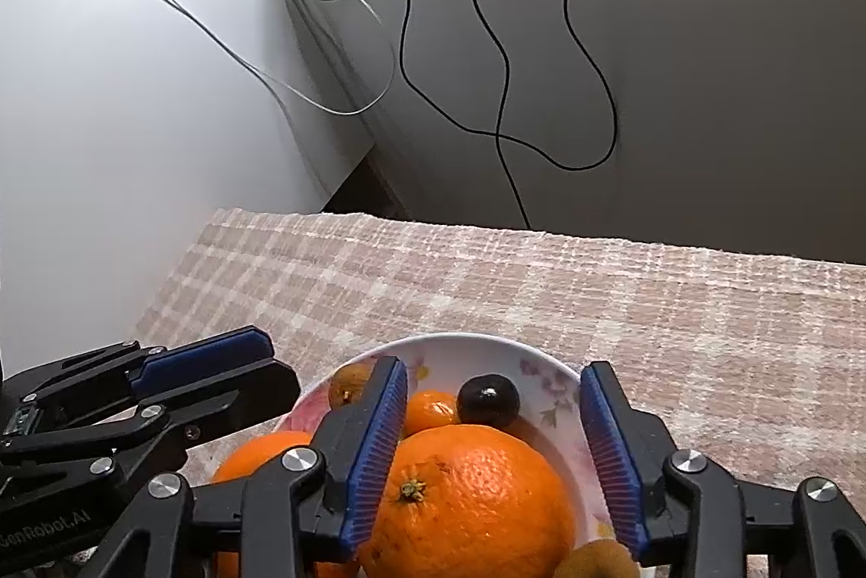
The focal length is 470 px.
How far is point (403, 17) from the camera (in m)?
0.485
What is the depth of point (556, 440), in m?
0.164
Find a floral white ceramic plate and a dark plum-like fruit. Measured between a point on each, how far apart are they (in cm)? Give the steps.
Floral white ceramic plate: at (446, 360), depth ≈ 19.7 cm
Dark plum-like fruit: at (487, 398), depth ≈ 16.5 cm
Offset in the image plane ≈ 1.9 cm
Depth offset = 19.7 - 16.5 = 3.2 cm
Total distance = √(offset in the image plane² + depth offset²) = √(1.9² + 3.2²) = 3.7 cm
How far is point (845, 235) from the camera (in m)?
0.459
